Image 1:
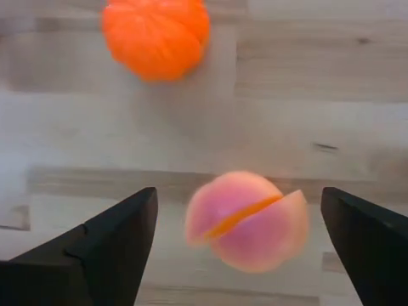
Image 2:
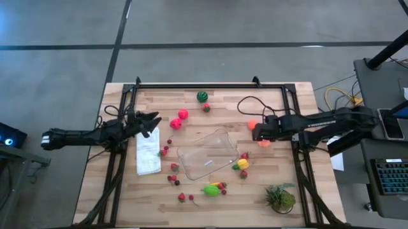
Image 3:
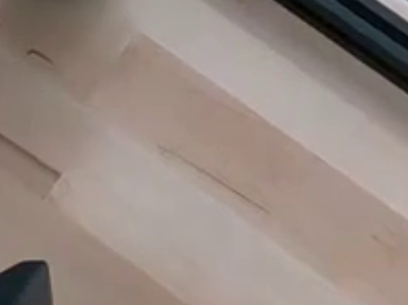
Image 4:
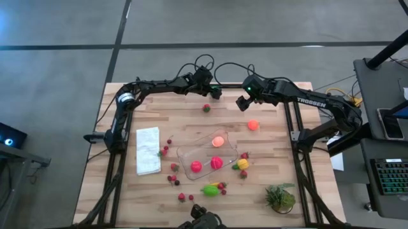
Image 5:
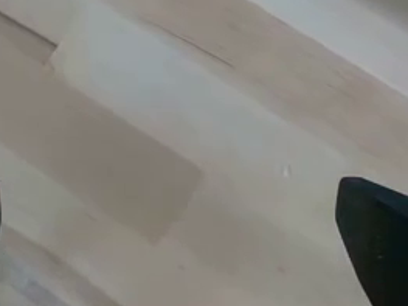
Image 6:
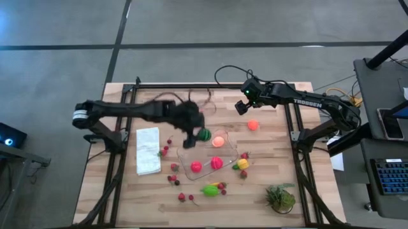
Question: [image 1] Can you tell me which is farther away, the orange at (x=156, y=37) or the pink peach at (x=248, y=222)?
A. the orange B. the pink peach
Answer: B

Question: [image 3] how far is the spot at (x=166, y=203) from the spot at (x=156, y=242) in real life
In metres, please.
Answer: 0.017 m

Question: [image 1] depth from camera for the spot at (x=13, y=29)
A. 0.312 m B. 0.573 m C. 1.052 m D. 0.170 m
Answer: D

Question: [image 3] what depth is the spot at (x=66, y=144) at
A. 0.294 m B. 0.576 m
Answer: A

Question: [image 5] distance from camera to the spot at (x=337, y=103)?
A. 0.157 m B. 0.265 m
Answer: B

